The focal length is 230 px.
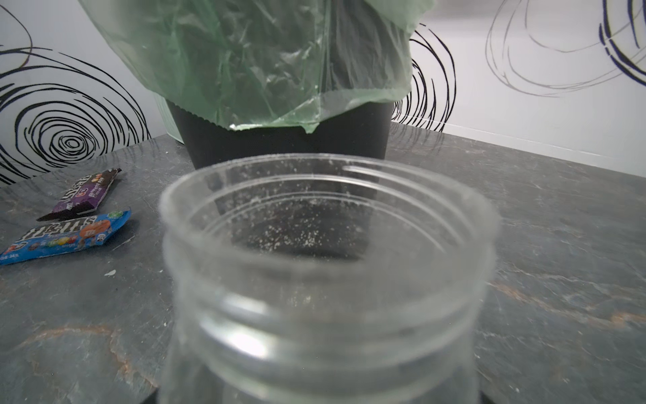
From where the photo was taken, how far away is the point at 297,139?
129mm

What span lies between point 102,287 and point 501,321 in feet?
1.24

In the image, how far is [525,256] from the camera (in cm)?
23.7

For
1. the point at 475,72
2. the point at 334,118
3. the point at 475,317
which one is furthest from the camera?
the point at 475,72

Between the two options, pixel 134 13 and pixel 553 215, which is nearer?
pixel 134 13

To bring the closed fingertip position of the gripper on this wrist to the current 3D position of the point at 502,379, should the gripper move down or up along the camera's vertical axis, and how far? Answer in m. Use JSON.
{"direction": "down", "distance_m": 0.067}

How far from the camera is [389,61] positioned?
12.7cm

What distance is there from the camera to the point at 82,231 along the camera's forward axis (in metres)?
0.27

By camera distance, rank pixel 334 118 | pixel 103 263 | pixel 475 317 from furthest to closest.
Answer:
pixel 103 263 → pixel 475 317 → pixel 334 118

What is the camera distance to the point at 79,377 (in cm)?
17.3

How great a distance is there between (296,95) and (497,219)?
0.29 metres

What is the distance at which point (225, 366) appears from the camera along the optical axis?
0.12 metres

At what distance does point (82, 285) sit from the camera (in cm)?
23.5

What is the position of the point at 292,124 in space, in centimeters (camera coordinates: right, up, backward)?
(-1.2, 3.7, -11.9)

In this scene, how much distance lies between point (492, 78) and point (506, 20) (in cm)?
8.2

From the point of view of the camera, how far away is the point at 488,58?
42.1cm

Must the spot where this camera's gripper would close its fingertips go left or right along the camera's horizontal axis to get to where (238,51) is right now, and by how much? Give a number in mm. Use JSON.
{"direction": "left", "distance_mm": 35}

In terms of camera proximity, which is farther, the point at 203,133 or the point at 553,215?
the point at 553,215

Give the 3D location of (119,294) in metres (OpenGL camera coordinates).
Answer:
(-0.197, -0.087, -0.226)

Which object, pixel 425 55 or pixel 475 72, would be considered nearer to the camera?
pixel 475 72

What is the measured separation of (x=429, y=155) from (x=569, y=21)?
26.1 cm

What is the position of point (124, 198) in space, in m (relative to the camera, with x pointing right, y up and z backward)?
(-0.299, 0.003, -0.353)

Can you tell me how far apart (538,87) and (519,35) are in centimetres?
8.8

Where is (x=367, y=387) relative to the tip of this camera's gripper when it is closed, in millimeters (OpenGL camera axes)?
(23, -31, -11)

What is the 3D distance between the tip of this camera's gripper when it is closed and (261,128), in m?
0.10

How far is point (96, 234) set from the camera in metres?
0.27
